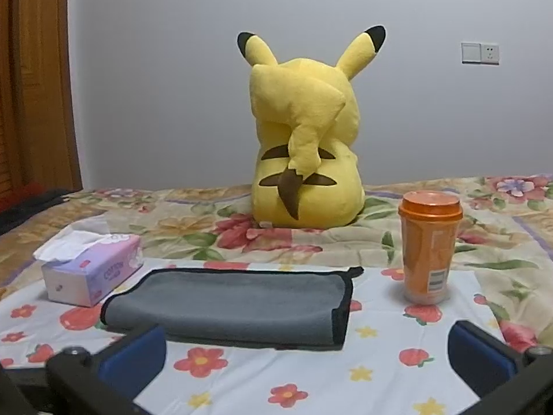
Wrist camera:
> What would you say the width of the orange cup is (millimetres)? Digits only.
65
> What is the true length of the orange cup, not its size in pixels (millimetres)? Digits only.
145
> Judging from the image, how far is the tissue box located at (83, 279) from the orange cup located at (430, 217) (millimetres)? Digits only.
460
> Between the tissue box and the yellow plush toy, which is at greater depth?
yellow plush toy
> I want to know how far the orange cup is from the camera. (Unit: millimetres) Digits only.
495
